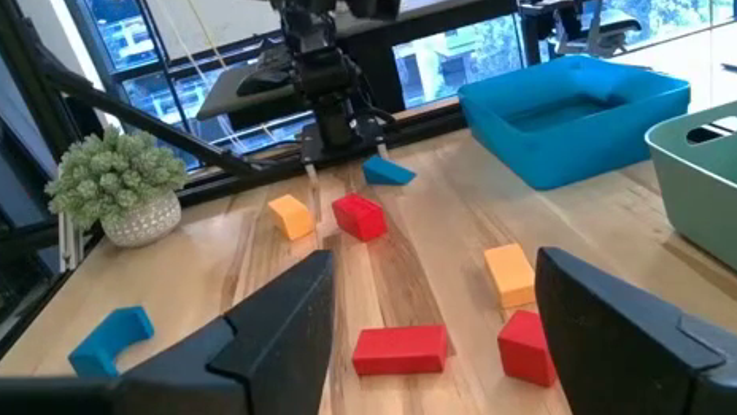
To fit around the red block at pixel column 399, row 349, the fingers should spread 1 inch.
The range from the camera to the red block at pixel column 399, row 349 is 13 inches.
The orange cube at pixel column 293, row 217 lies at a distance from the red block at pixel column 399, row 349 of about 10 inches.
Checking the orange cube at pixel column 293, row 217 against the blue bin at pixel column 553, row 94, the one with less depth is the orange cube.
